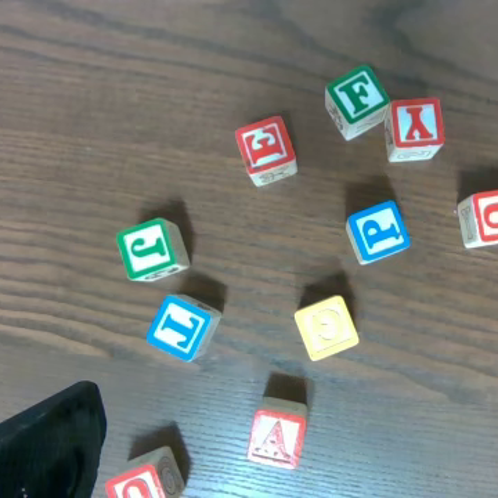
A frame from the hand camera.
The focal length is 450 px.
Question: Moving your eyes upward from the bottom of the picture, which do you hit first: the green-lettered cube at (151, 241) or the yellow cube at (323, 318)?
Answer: the yellow cube

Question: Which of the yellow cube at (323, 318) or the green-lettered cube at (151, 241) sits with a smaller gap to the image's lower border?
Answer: the yellow cube

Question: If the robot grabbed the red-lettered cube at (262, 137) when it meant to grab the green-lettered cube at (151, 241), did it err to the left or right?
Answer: right

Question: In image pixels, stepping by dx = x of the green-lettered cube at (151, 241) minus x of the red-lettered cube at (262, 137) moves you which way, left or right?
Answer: left

